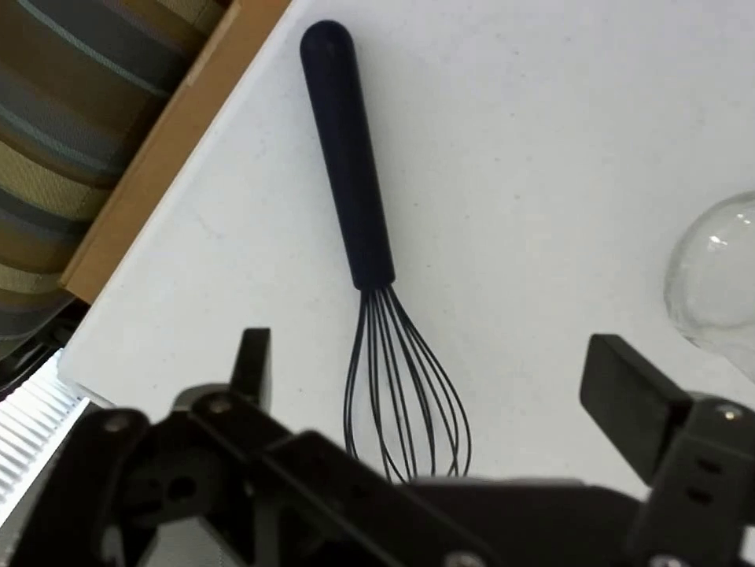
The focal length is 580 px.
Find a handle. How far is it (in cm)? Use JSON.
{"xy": [329, 72], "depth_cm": 25.2}
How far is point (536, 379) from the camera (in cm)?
32.8
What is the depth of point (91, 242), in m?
0.337
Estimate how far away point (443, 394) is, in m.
0.334
